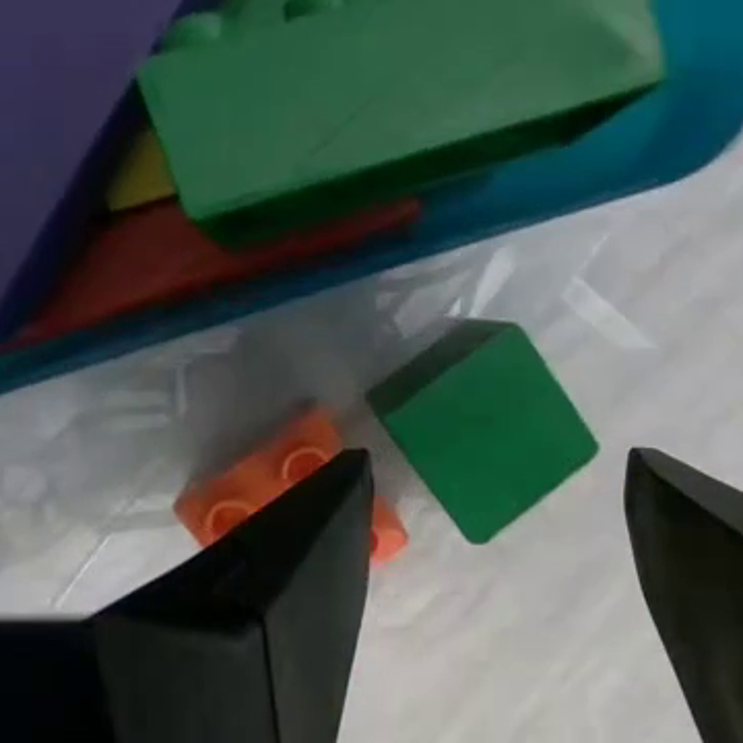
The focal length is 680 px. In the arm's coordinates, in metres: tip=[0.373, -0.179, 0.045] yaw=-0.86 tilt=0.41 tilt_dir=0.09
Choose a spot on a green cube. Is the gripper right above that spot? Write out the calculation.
Green cube: pixel (483, 432)
Where the gripper would land: (457, 469)
Gap right in the image ~ 0.005 m
Gap up in the image ~ 0.006 m
Image right, in the arm's axes = (cos(yaw), sin(yaw)) = (cos(-0.86), sin(-0.86)) = (0.652, -0.758)
Image up, in the arm's axes = (-sin(yaw), cos(yaw)) = (0.758, 0.652)
Move = gap right * image right + gap up * image up = 0.005 * (0.652, -0.758) + 0.006 * (0.758, 0.652) = (0.008, 0.000) m
Target = tip + move = (0.373, -0.179) + (0.008, 0.000) = (0.381, -0.179) m
Length of the move = sqrt(0.008**2 + 0.000**2) = 0.008 m
Lined up (within 0.02 m)? 0.008 < 0.02, so yes
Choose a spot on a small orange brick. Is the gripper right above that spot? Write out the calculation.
Small orange brick: pixel (269, 469)
Where the gripper would land: (457, 469)
Gap right in the image ~ -0.034 m
Gap up in the image ~ -0.001 m
Image right, in the arm's axes = (cos(yaw), sin(yaw)) = (cos(-0.86), sin(-0.86)) = (0.652, -0.758)
Image up, in the arm's axes = (-sin(yaw), cos(yaw)) = (0.758, 0.652)
Move = gap right * image right + gap up * image up = -0.034 * (0.652, -0.758) + (-0.001) * (0.758, 0.652) = (-0.023, 0.025) m
Target = tip + move = (0.373, -0.179) + (-0.023, 0.025) = (0.350, -0.154) m
Length of the move = sqrt((-0.023)**2 + 0.025**2) = 0.034 m
Lined up (within 0.02 m)? 0.034 >= 0.02, so no
